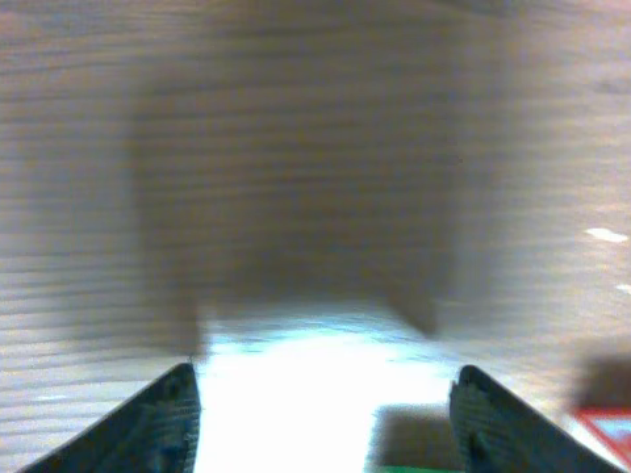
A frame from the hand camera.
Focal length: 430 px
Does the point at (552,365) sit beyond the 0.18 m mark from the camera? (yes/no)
no
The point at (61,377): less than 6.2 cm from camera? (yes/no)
no
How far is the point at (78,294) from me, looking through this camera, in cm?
Estimated at 10.2 cm.
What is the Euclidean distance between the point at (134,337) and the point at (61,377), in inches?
It's about 0.9 in.
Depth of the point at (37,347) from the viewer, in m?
Approximately 0.105 m.
